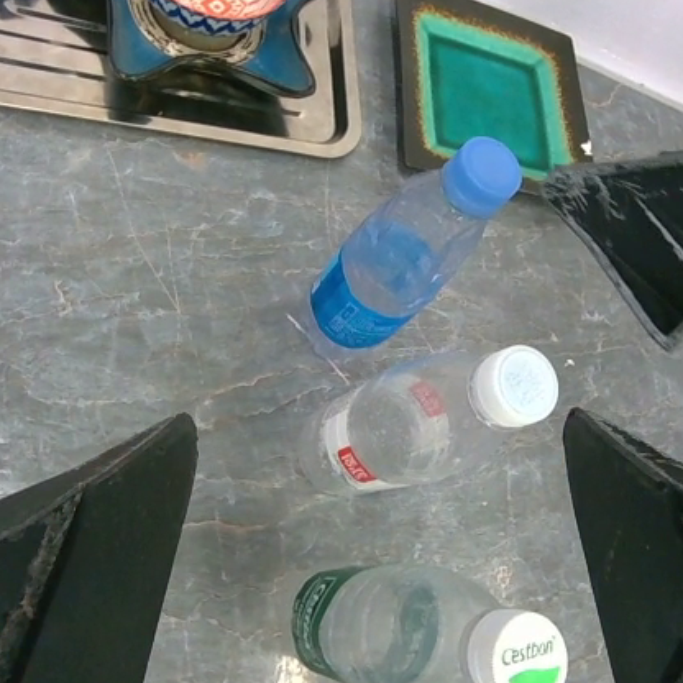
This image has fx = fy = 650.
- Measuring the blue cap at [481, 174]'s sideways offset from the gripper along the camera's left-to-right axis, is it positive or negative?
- positive
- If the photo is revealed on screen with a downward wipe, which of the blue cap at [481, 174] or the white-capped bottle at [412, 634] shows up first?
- the blue cap
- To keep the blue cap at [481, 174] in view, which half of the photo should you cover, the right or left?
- left
